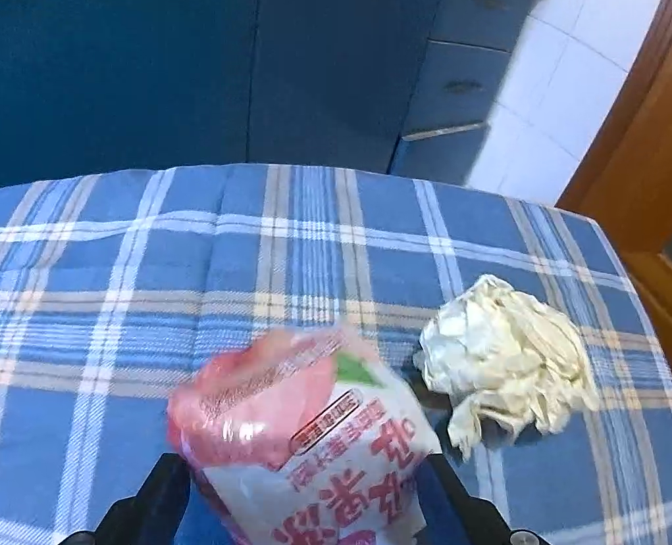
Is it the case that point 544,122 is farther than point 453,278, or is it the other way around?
point 544,122

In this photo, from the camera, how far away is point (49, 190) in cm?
19.9

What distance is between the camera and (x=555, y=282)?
0.701 ft

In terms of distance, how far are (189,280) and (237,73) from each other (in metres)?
0.435

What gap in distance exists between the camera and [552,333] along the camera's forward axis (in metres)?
0.128

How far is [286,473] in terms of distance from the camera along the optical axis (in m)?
0.089

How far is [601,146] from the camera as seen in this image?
801mm

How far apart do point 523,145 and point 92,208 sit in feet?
3.661

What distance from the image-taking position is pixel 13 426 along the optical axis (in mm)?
110

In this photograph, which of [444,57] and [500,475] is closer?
[500,475]

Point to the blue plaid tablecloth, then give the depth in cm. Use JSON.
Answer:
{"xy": [7, 364], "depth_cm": 12.6}

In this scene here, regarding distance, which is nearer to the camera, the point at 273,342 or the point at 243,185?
the point at 273,342

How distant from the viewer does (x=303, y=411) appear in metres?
0.095

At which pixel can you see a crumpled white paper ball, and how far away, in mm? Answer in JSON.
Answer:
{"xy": [506, 357], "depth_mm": 121}

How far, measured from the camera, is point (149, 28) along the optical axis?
367 mm

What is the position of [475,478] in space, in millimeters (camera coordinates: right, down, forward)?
(54, 75, 132)

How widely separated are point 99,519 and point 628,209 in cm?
106.8

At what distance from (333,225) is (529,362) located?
0.389 ft

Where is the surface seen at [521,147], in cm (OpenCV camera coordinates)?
(52.2, -37.5, 103.6)
